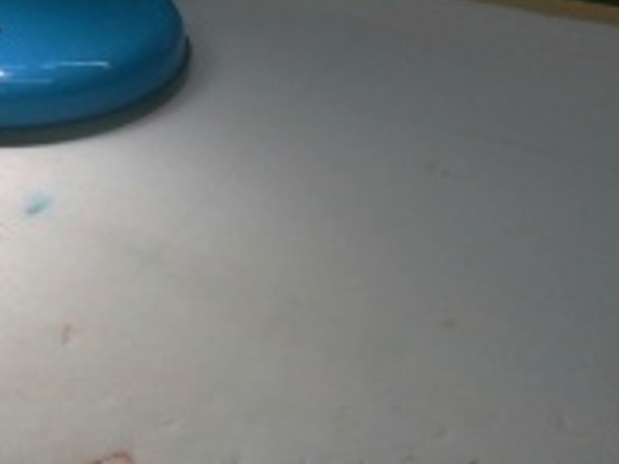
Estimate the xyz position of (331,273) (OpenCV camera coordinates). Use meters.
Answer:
(0.006, 0.012, 0.220)

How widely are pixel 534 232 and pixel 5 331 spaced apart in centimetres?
16.4

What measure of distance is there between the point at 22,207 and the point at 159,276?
57mm

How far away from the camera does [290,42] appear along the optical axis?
1.169 ft

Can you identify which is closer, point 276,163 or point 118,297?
point 118,297

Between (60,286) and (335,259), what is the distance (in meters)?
0.081

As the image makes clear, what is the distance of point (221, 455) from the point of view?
0.164m

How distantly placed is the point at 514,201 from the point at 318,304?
90 millimetres

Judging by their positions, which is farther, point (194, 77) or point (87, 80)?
point (194, 77)

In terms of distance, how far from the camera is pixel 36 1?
1.009ft

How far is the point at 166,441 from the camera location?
0.539 ft

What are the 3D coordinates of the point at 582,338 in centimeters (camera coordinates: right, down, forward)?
(7.1, 2.9, 20.9)

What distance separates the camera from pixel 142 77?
0.280 meters

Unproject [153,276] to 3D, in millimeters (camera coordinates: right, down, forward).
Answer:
(-45, 13, 211)

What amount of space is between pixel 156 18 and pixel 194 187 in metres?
0.092

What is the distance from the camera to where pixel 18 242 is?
21.6 centimetres

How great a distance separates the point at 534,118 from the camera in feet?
1.032

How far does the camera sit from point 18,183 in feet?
0.791

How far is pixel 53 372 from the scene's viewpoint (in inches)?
6.94

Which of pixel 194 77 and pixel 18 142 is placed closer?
pixel 18 142

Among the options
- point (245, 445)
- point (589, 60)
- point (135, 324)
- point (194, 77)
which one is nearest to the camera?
point (245, 445)

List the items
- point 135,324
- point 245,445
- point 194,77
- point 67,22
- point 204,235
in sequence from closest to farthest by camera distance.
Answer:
1. point 245,445
2. point 135,324
3. point 204,235
4. point 67,22
5. point 194,77

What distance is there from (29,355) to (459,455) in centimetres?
10.6
